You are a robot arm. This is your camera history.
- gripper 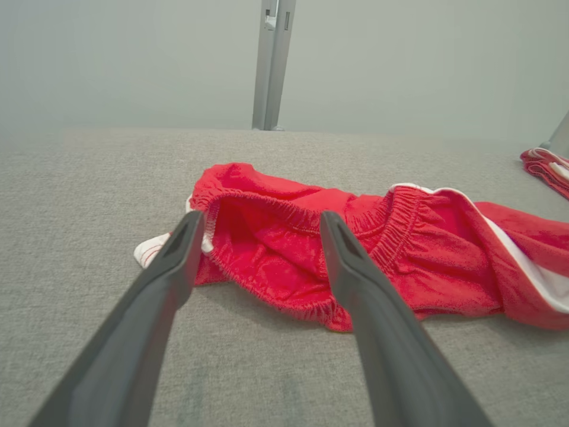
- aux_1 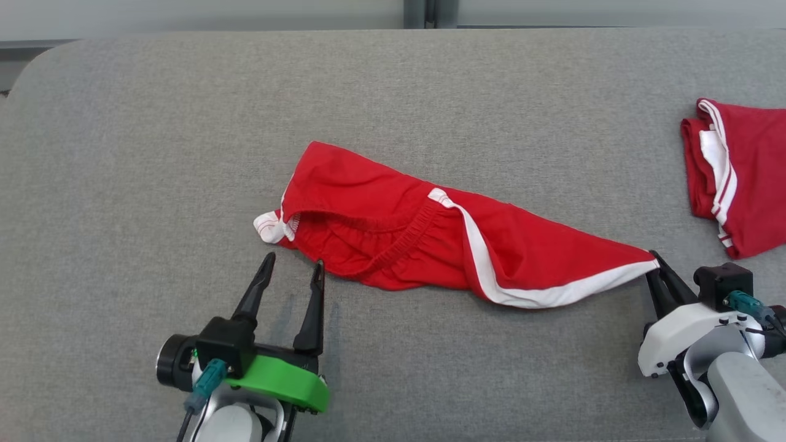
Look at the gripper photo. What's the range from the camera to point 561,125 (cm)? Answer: About 98.1cm
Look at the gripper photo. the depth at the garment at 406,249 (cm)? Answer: About 20.5cm
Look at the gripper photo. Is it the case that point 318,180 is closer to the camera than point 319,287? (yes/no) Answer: No
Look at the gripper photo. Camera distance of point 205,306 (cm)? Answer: About 18.1cm
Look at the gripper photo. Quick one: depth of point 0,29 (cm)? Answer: About 47.1cm
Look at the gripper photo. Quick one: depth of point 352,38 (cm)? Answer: About 67.7cm
